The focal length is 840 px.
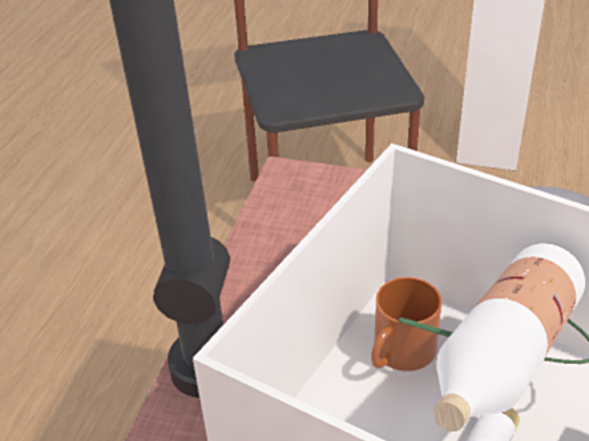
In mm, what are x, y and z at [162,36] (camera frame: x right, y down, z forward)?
(-113, -159, 735)

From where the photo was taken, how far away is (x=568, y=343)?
1.048 meters

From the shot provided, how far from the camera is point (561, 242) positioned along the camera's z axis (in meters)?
0.964

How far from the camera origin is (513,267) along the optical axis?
916 millimetres

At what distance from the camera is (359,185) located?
0.971m

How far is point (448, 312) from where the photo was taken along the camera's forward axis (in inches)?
43.51

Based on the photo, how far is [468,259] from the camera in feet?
3.481

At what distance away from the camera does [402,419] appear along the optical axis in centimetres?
97.7

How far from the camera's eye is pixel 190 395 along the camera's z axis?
101.4 cm

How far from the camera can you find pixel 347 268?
1020 millimetres
